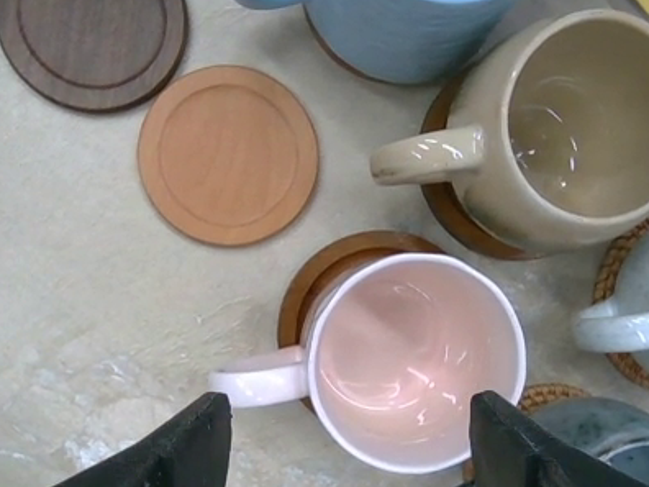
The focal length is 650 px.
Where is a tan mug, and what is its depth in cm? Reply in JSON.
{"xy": [561, 146], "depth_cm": 33.4}
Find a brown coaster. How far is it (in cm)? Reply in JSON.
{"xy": [90, 13], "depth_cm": 30.9}
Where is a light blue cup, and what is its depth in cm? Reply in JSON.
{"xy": [403, 5], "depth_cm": 25.3}
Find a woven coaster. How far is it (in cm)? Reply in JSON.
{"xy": [608, 273], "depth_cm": 35.8}
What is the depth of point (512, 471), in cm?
10.9
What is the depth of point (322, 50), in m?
0.332
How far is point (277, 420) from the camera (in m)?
0.346
